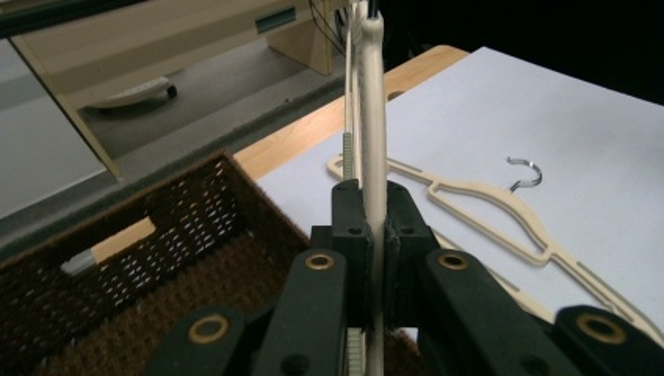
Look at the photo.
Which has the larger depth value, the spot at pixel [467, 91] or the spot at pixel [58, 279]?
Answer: The spot at pixel [467, 91]
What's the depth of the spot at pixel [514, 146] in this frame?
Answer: 0.504 m
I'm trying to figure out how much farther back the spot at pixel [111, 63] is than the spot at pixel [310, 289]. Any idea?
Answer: 1.130 m
